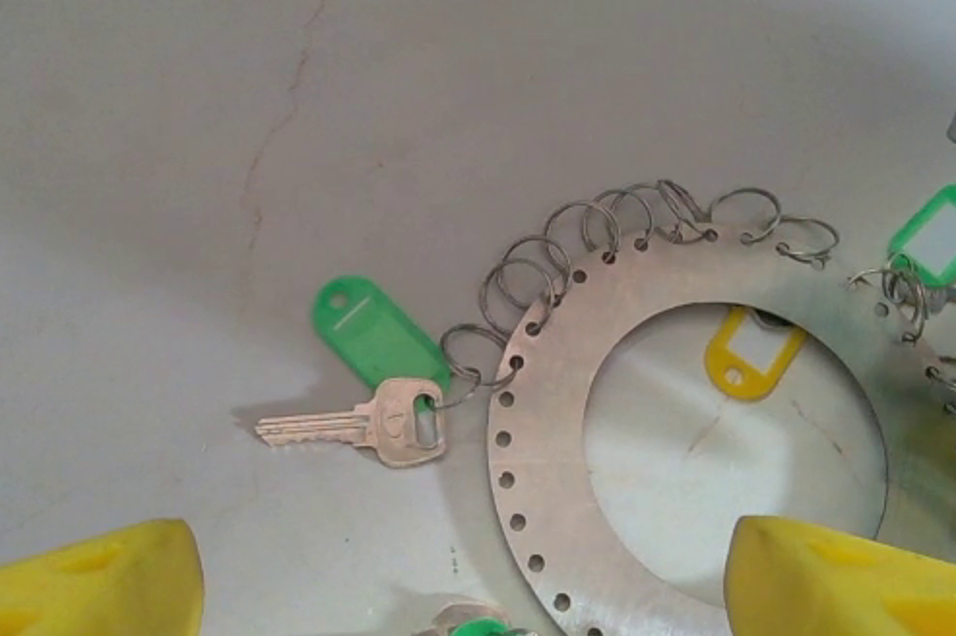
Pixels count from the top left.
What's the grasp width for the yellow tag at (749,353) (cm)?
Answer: 2.2 cm
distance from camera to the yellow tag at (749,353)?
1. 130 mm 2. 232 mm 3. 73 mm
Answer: 2
